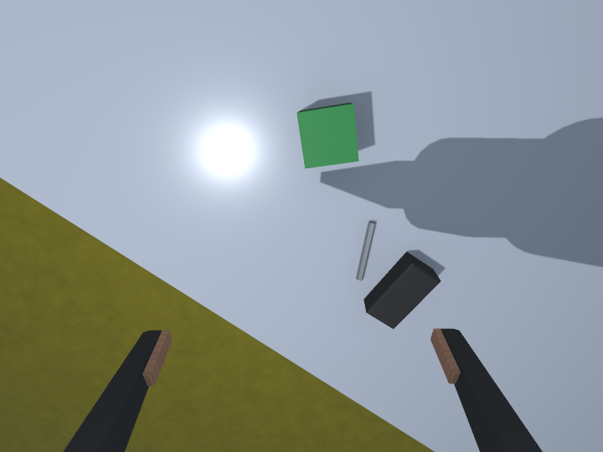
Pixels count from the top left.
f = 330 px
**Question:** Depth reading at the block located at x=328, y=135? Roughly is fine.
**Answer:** 0.19 metres

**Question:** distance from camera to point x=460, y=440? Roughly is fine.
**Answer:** 0.32 metres

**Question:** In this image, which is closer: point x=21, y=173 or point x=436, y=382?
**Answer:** point x=21, y=173

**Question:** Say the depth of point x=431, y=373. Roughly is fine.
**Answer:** 0.30 metres

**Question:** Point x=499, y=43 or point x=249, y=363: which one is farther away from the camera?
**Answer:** point x=249, y=363

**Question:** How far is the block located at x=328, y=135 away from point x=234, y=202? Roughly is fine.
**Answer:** 0.09 metres

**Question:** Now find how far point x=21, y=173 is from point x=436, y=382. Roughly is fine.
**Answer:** 0.39 metres

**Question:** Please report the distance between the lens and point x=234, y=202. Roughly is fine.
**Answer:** 0.25 metres

